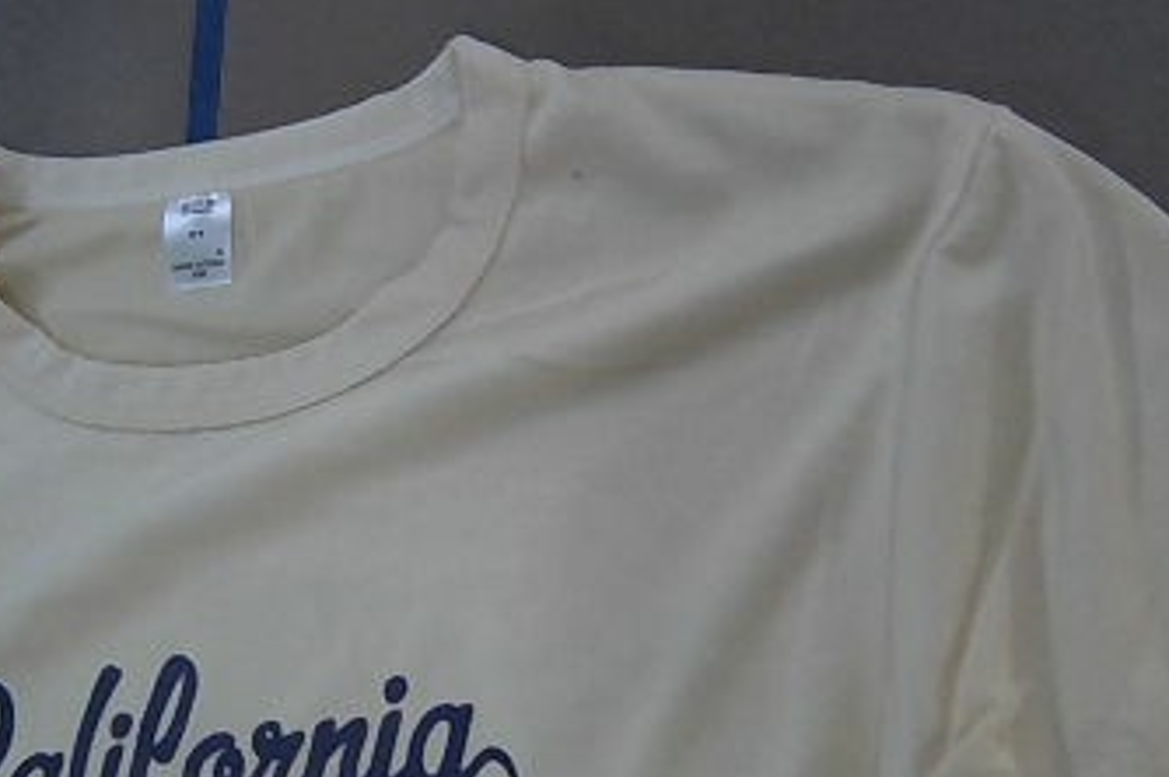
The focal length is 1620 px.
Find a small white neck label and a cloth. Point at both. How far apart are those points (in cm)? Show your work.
Small white neck label: pixel (197, 225), depth: about 44.1 cm
Cloth: pixel (281, 729), depth: about 40.7 cm
Offset across the image: about 13.6 cm
Depth offset = 44.1 - 40.7 = 3.4 cm
Total distance = sqrt(offset across the image^2 + depth offset^2) = sqrt(13.6^2 + 3.4^2) = 14.0 cm
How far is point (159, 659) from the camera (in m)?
0.42
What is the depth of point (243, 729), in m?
0.41
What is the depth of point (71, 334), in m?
0.45
